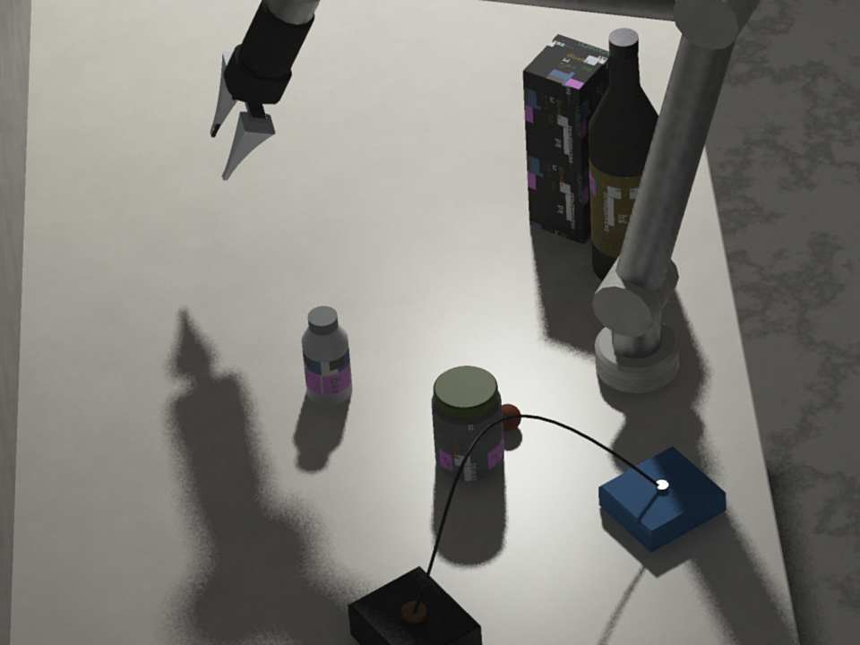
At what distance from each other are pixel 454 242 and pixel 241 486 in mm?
419

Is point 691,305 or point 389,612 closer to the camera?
point 389,612

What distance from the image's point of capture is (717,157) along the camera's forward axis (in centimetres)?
503.8

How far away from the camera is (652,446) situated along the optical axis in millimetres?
3602

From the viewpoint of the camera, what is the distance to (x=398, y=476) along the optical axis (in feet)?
11.776

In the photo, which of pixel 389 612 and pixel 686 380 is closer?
pixel 389 612

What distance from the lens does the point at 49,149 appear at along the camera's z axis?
4.004 metres

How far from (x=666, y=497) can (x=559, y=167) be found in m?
0.443

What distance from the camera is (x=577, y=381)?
12.069 ft

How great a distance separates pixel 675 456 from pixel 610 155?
329mm

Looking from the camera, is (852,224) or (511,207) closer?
(511,207)

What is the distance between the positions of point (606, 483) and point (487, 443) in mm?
123

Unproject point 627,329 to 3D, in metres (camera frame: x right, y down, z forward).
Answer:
(0.197, 0.007, 3.608)

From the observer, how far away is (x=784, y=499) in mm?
4531

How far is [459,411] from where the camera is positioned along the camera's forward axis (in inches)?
138.27

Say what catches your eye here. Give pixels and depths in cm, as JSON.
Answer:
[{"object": "bottle", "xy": [326, 358], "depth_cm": 362.7}, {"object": "jar", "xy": [463, 419], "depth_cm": 352.0}]

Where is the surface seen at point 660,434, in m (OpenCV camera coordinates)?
(0.231, 0.112, 3.614)

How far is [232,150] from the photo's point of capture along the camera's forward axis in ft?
12.167
